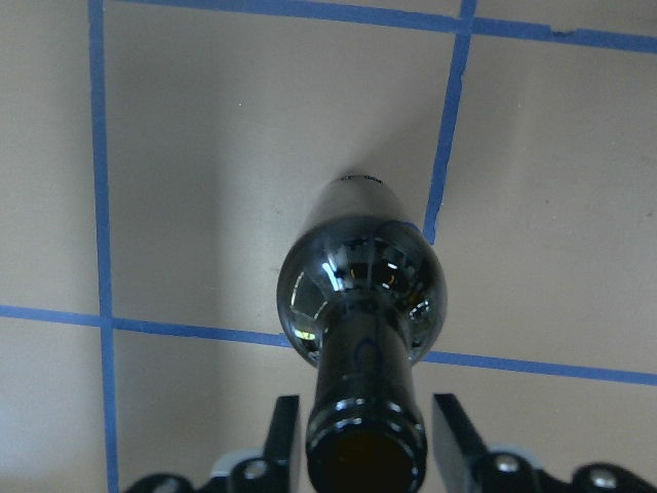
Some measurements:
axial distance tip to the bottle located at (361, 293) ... 2.4 cm
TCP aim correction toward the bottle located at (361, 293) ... Left: 0.0 cm, then up: 3.8 cm
